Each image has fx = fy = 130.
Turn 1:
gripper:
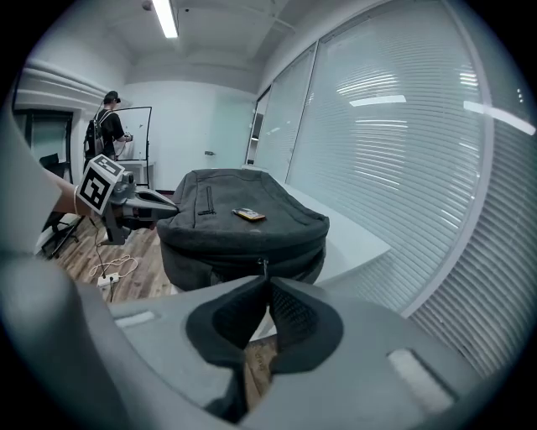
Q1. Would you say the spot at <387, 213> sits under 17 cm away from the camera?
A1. no

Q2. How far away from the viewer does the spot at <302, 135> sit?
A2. 91.2 cm

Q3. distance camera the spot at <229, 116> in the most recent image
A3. 233.8 cm

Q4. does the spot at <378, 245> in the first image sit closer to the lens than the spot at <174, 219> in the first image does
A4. no

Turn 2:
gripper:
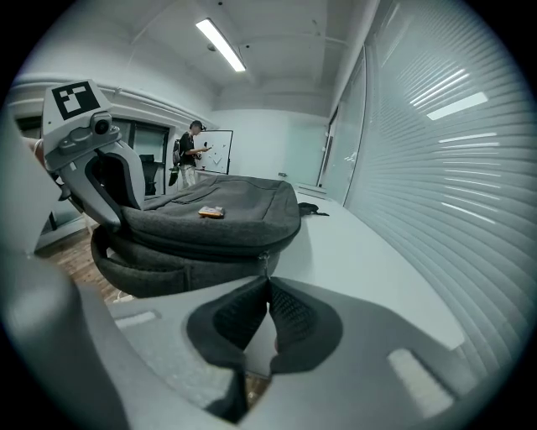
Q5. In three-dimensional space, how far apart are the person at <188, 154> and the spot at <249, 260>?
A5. 223.5 cm

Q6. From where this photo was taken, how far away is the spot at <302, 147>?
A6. 271.3 cm

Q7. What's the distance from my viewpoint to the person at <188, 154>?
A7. 170.1 cm

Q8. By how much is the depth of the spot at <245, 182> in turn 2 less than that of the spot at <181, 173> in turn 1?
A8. 207.2 cm

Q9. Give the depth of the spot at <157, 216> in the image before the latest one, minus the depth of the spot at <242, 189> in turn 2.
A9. -16.8 cm

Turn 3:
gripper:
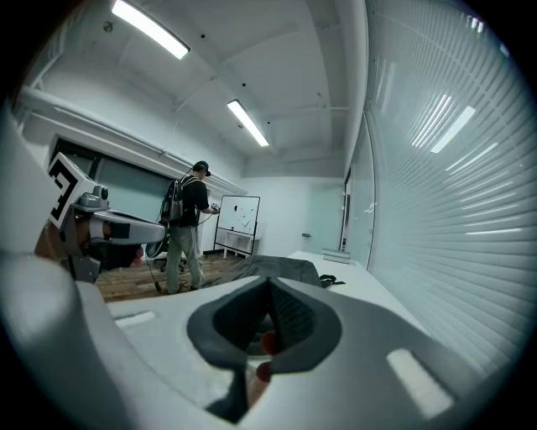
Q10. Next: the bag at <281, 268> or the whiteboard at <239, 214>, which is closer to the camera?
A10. the bag

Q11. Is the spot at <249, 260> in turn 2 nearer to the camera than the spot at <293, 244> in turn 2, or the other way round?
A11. the spot at <249, 260> in turn 2

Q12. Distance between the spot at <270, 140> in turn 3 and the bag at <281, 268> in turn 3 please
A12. 358.0 cm

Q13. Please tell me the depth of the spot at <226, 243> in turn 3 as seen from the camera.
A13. 366.2 cm

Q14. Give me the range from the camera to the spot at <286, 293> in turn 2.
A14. 7.9 cm

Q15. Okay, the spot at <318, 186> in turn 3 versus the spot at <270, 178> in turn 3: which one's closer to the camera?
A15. the spot at <318, 186> in turn 3

